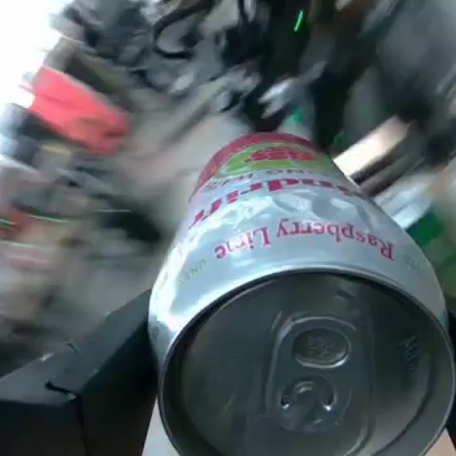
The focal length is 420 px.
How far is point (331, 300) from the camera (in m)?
0.08
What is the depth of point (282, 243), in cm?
7.9
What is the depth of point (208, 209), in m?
0.10
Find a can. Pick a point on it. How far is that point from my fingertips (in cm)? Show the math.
Where the fingertips would meet: pixel (292, 309), depth ~ 11.0 cm
Can: pixel (300, 341), depth ~ 8.1 cm
Forward = object depth - fingertip depth = 8.1 - 11.0 = -2.9 cm
Right of the fingertips ~ -0.1 cm
Down from the fingertips ~ 0.1 cm
Straight-line distance = sqrt(forward**2 + right**2 + down**2) = sqrt((-2.9)**2 + (-0.1)**2 + 0.1**2) = 2.9 cm
